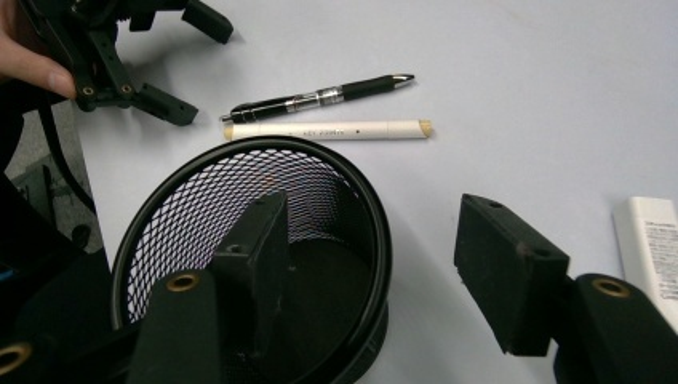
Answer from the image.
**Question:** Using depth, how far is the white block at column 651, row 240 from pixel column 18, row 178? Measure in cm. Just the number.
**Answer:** 157.8

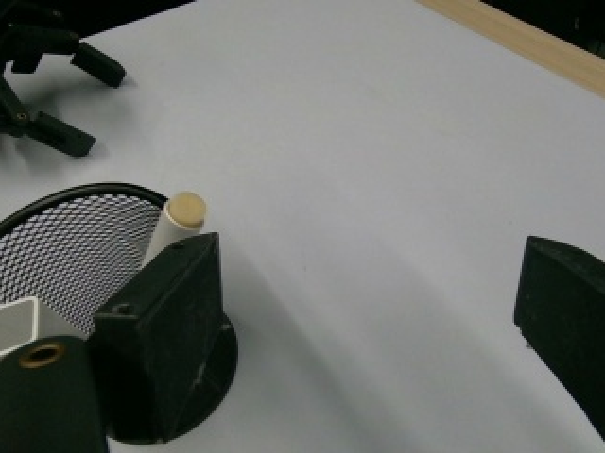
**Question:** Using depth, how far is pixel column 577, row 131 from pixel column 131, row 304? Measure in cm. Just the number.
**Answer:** 36.9

